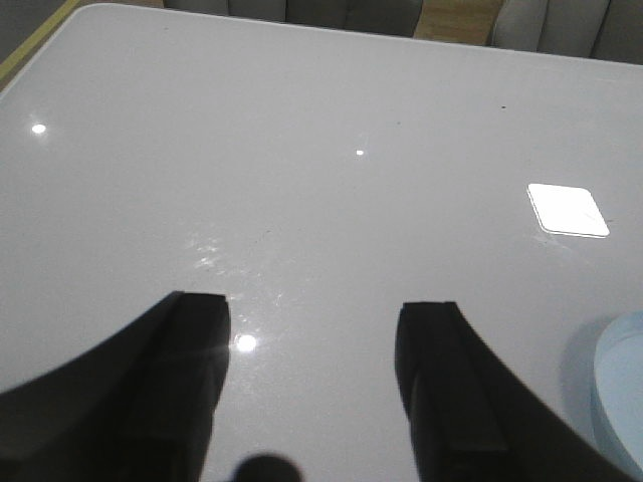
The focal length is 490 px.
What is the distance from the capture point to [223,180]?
1.670 ft

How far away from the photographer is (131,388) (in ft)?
0.269

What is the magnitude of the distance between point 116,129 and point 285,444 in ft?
1.285

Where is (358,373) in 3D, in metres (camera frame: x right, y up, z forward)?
(0.027, -0.116, 0.371)

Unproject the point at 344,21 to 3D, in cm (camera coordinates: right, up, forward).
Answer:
(4.4, 40.1, 100.8)

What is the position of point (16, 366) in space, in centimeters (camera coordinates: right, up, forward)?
(-21.4, -10.3, 34.8)

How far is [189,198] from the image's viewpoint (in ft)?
1.590

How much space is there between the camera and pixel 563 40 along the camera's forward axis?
3.150ft

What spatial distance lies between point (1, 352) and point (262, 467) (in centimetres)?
20.4

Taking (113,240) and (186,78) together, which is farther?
(186,78)

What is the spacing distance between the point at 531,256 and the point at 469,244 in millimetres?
60

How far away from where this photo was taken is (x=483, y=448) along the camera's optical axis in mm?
72

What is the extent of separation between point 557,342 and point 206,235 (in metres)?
0.316

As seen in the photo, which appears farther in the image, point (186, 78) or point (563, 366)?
point (186, 78)

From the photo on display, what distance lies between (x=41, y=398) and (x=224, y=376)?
48mm

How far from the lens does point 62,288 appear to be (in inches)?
15.61

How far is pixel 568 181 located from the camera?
571mm

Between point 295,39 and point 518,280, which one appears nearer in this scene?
point 518,280

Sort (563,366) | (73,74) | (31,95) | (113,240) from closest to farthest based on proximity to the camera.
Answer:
(563,366) → (113,240) → (31,95) → (73,74)

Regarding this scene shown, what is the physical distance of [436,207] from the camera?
1.687ft

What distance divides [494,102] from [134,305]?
0.532m

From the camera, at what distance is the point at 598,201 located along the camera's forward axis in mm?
550

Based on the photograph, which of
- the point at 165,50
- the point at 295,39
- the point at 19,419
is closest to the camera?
the point at 19,419
